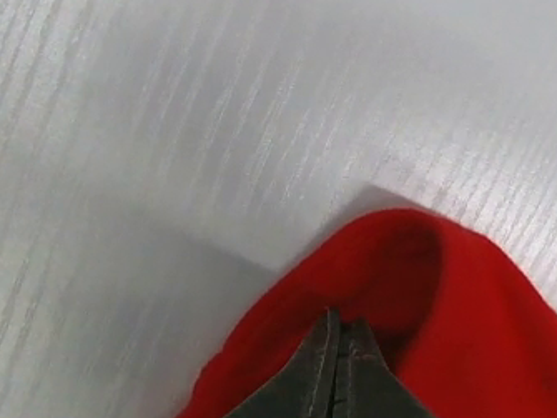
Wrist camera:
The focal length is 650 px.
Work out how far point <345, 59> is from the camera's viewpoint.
14.2 cm
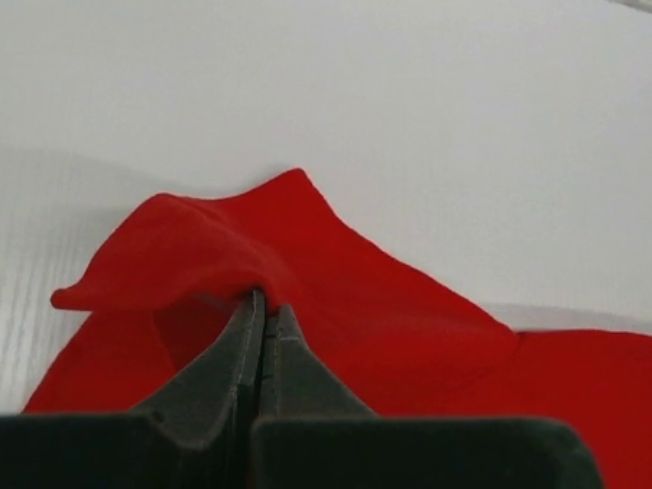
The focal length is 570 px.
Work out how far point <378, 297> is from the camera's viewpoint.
27.1 cm
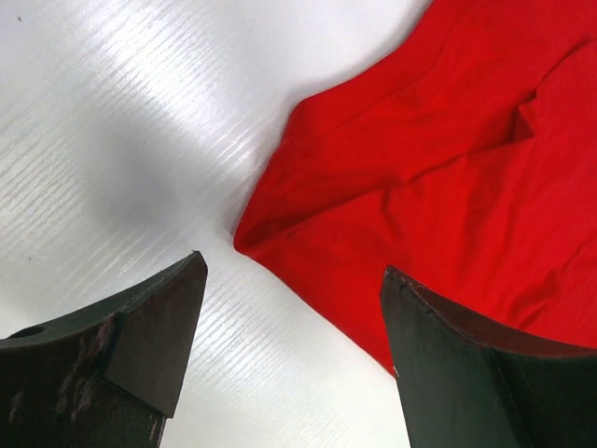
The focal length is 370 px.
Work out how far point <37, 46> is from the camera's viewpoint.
13.4 cm
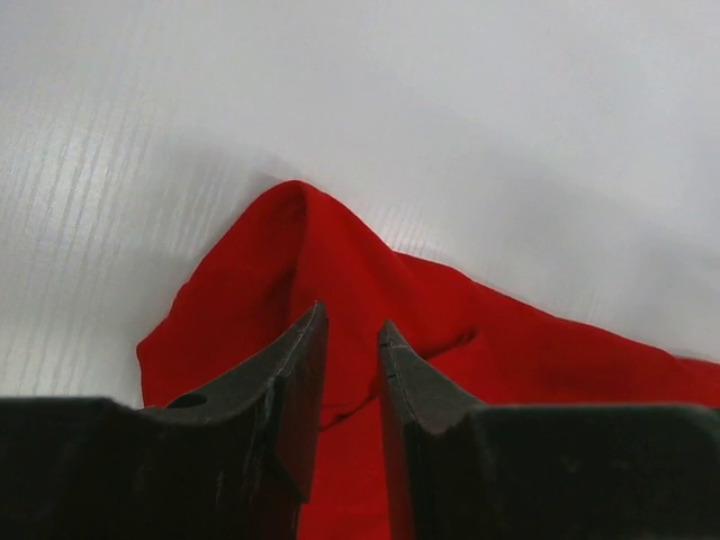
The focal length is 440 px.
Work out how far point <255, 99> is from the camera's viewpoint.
17.6 cm
